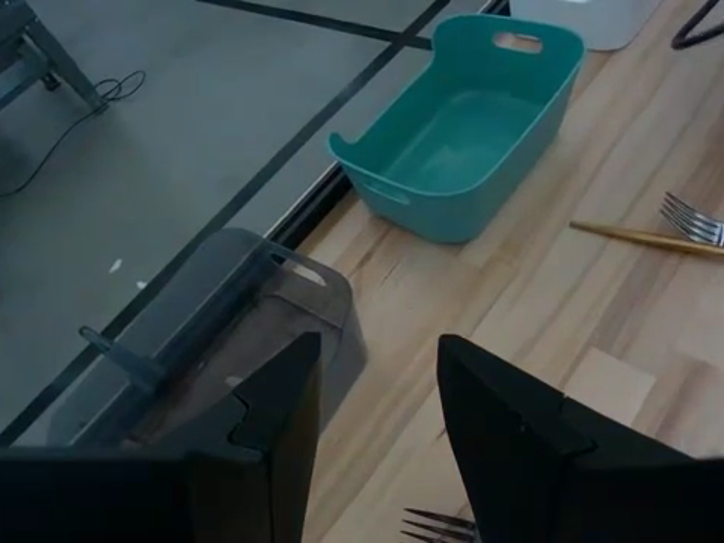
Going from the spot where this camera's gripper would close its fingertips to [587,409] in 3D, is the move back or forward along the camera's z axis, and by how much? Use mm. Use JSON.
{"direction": "back", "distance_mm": 38}

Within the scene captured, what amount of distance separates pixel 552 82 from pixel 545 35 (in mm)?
39

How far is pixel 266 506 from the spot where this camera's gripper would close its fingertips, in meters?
0.06

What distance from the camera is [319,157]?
69.86 inches

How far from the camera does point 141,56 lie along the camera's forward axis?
2596 mm

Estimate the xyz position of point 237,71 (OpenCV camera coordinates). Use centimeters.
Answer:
(-58.3, -93.2, 226.0)

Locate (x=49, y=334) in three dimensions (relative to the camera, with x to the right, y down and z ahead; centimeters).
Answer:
(-106.4, 21.3, 160.6)

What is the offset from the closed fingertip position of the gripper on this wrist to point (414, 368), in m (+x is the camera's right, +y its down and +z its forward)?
(0.032, 0.051, 0.250)

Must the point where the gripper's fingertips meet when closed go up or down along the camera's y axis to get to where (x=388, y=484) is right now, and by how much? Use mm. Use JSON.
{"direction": "down", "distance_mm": 119}

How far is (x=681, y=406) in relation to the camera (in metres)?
0.30

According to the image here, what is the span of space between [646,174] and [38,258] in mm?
2078

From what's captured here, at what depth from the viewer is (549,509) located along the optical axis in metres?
0.06

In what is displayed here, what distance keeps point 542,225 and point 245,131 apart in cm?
177.9

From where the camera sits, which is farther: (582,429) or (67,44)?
(67,44)

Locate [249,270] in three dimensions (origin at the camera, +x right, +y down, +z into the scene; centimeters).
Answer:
(-9.1, -0.1, 39.2)

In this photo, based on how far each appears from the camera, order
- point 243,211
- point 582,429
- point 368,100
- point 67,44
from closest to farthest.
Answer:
point 582,429, point 243,211, point 368,100, point 67,44

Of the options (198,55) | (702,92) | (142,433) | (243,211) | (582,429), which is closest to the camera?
(582,429)

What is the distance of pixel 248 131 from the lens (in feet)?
6.47

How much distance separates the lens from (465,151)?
1.515 ft

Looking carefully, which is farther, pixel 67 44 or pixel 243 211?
pixel 67 44

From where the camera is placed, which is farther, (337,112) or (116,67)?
(116,67)

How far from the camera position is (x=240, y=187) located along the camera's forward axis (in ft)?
5.87

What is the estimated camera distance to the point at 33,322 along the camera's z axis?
1.66 meters

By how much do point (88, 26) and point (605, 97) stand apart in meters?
3.47

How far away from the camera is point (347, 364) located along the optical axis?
0.35m

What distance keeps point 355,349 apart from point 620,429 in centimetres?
28.9

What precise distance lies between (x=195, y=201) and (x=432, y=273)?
5.201ft
